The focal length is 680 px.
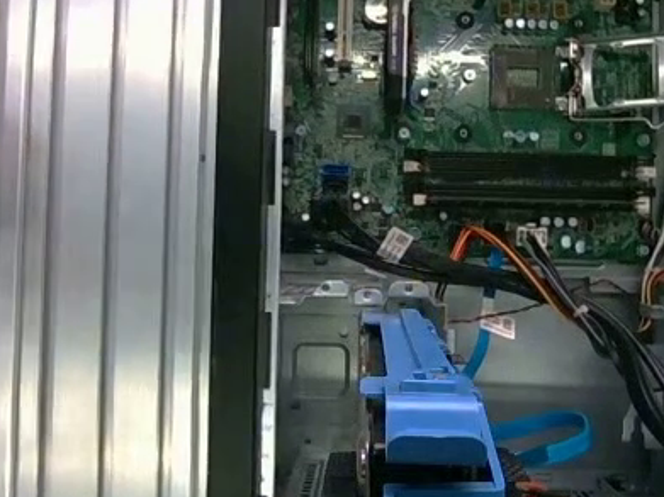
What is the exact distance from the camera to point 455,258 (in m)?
0.38

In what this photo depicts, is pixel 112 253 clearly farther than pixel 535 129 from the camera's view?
Yes

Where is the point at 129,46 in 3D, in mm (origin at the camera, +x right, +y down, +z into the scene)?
(-137, -138, 462)

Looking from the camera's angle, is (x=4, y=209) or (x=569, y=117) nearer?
(x=569, y=117)

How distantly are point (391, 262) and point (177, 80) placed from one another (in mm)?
207

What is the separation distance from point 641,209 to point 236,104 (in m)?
0.28

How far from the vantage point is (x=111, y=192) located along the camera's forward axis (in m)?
0.46

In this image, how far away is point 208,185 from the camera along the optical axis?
1.508ft

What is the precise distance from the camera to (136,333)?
1.506 feet

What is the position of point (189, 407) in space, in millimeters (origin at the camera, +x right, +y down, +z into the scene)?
(-94, 105, 455)

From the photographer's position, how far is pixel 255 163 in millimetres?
279

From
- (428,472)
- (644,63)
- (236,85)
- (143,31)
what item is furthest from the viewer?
(143,31)

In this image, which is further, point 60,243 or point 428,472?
point 60,243

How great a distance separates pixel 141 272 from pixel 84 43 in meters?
0.16

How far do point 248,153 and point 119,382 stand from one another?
24.5 cm

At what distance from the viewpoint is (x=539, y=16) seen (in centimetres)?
42.8

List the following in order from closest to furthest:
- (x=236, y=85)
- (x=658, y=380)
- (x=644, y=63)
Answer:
(x=236, y=85), (x=658, y=380), (x=644, y=63)

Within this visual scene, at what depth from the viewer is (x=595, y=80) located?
1.399 feet

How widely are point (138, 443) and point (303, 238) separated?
7.06 inches

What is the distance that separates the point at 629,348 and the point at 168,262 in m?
0.29

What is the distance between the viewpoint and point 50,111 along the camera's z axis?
46.3 cm

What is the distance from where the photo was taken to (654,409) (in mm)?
323

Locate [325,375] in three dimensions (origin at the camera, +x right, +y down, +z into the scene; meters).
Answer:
(-0.004, 0.084, 0.450)
